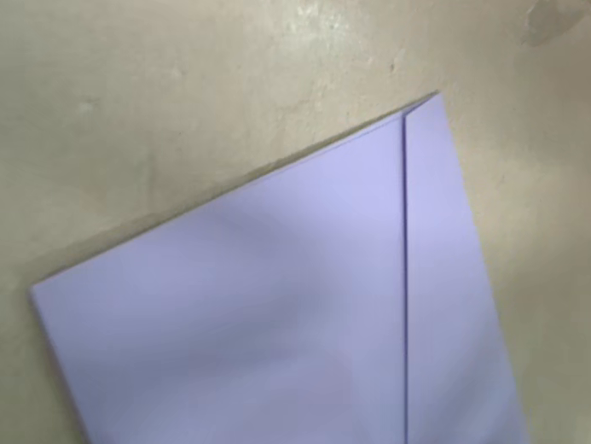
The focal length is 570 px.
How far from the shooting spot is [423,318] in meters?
0.155

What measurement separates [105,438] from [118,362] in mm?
13

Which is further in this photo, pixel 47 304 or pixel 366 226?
pixel 366 226

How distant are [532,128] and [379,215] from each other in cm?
6.9

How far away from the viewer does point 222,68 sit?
0.121 metres

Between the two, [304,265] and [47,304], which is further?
[304,265]

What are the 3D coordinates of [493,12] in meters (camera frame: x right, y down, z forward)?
(0.060, -0.060, 0.165)

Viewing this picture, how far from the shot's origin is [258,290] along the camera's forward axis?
0.419 ft

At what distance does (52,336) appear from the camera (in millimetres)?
107

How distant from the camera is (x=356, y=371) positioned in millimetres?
143

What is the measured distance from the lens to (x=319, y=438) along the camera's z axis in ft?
0.454

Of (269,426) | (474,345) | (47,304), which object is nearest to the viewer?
(47,304)

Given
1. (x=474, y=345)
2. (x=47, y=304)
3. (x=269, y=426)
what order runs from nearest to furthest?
(x=47, y=304) → (x=269, y=426) → (x=474, y=345)

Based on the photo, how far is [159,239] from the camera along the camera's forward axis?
0.115 m

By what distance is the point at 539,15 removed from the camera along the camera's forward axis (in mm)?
177

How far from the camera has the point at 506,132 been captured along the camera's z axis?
6.72 inches

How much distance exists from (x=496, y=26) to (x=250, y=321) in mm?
111

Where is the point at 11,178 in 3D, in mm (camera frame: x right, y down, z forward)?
(-49, -8, 102)

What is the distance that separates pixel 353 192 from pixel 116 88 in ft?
0.195

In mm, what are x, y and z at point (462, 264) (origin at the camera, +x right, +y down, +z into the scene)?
(48, 11, 162)
